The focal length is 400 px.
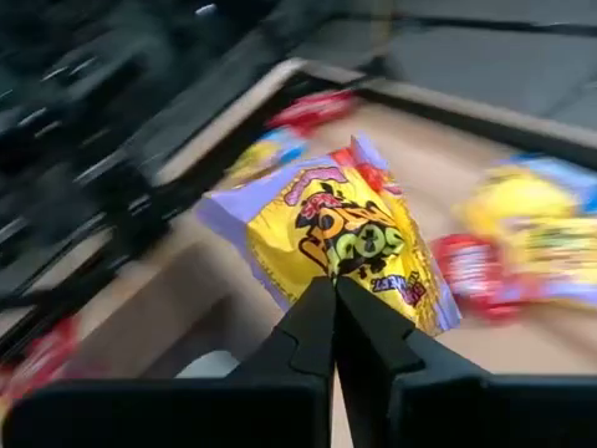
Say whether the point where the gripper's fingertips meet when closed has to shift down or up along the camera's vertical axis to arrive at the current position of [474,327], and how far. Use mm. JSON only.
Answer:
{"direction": "down", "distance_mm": 63}

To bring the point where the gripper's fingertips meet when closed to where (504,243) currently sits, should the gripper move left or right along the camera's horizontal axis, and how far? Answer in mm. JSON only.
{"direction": "right", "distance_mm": 160}

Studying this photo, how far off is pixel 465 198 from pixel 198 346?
0.322 meters

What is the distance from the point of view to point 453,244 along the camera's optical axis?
1.179 feet

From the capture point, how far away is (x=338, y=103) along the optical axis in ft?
1.908

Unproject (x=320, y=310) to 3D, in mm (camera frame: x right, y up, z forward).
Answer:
(4, -18, 82)

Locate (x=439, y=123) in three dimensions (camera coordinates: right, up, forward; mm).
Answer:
(167, 119, 476)

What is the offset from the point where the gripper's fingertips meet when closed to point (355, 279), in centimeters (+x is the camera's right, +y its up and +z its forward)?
(0.5, 0.3, 0.4)

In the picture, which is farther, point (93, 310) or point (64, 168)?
point (93, 310)

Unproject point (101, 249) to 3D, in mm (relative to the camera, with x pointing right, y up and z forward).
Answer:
(-322, -41, 654)

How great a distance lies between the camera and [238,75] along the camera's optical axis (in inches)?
126.15

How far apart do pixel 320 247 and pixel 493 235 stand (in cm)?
27.9

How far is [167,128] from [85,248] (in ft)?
8.961

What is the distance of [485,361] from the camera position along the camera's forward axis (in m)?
0.297

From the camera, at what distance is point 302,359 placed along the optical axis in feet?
0.206

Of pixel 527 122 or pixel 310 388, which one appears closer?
pixel 310 388

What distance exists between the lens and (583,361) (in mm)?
267

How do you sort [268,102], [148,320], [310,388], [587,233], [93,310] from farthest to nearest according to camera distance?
[268,102] > [93,310] > [148,320] > [587,233] > [310,388]

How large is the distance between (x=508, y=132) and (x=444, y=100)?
101mm

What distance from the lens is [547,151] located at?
0.367m

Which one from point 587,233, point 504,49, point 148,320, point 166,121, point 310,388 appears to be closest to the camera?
point 310,388

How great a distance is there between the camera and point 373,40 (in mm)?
2500

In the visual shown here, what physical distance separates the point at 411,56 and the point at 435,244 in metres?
2.129

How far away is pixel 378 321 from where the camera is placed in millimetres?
77

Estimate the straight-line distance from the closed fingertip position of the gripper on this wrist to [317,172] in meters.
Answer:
0.044

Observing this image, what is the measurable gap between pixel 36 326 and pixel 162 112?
3.140 m
